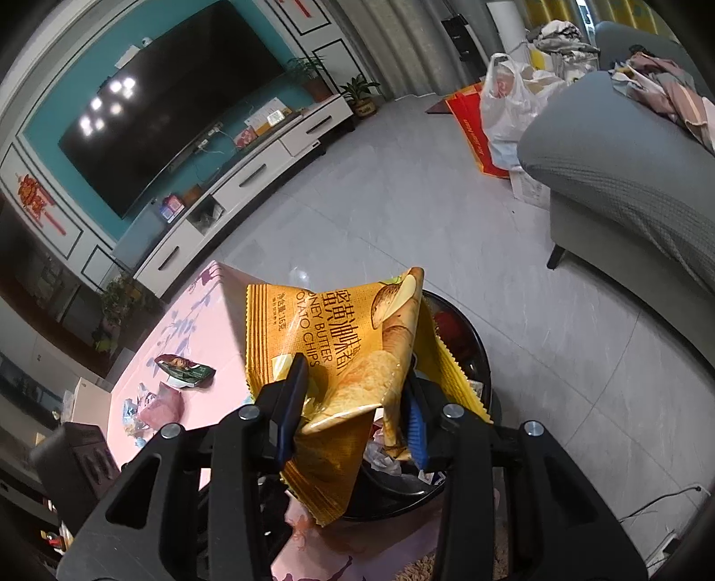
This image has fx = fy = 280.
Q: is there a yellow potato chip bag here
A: yes
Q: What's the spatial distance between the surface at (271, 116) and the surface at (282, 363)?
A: roughly 215.1 cm
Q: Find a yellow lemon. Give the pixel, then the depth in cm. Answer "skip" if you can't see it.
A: skip
